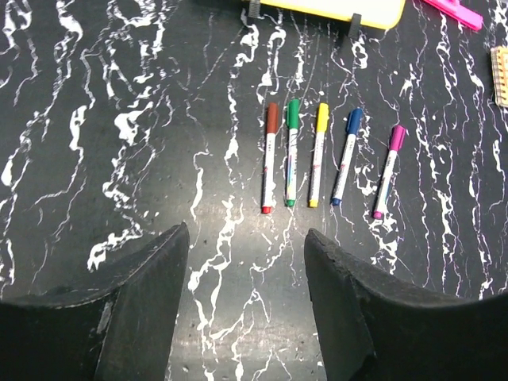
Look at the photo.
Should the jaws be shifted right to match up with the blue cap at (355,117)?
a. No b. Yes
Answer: b. Yes
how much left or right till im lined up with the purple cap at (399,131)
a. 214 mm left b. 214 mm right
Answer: b. 214 mm right
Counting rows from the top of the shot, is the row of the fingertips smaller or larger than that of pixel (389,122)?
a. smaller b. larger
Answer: b. larger
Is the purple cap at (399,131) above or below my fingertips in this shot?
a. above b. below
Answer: a. above
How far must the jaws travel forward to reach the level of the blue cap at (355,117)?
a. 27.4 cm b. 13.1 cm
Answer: a. 27.4 cm
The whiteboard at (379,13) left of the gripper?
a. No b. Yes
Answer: a. No
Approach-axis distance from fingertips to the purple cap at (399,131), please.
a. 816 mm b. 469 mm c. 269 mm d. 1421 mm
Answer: c. 269 mm
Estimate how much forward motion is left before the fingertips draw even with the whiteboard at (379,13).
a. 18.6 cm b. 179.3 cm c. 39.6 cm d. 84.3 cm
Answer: c. 39.6 cm
